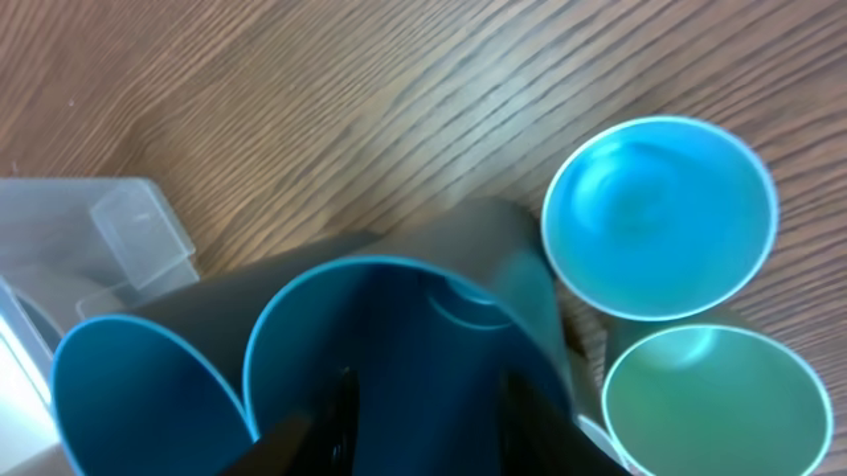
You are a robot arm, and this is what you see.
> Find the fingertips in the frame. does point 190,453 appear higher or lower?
Lower
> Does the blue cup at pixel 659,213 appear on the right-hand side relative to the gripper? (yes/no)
Yes
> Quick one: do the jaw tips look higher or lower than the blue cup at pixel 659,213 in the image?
Lower
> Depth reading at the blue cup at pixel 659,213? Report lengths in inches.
Around 9.0 inches
